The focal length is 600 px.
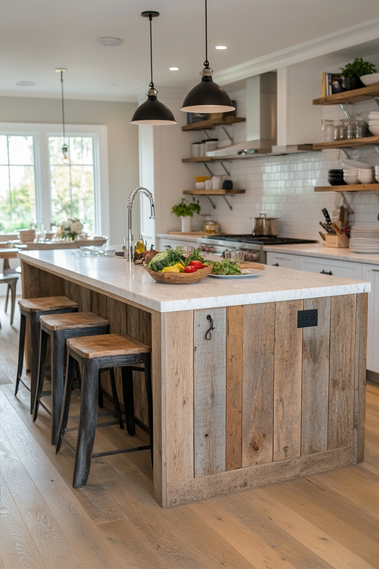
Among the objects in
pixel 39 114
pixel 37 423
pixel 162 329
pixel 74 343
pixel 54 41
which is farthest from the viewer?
pixel 39 114

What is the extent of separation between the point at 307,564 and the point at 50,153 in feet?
23.4

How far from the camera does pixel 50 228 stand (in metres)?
8.00

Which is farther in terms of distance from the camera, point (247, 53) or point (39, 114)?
point (39, 114)

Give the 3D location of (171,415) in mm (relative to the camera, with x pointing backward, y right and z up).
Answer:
(-2498, -73, -544)

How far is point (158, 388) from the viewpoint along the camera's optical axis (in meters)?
2.49

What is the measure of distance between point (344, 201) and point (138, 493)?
360cm

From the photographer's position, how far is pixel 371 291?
429 cm

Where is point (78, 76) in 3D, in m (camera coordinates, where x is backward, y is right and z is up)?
(-6.71, -1.25, 2.33)

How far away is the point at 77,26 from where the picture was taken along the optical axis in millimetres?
4652

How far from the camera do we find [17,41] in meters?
5.12

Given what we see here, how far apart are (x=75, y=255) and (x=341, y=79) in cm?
264

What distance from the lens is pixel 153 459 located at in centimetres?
265

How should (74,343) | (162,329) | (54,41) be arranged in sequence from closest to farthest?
1. (162,329)
2. (74,343)
3. (54,41)

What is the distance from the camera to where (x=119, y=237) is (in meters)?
8.64

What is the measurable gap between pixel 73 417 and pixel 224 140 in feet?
15.4

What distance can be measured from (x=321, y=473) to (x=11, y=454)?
1.59 metres

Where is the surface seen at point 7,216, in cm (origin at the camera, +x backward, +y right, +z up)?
(-814, -247, 93)

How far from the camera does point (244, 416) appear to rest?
2.67m

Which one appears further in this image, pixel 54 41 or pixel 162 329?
pixel 54 41

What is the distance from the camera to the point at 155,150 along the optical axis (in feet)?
24.1

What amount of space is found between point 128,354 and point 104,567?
89 cm
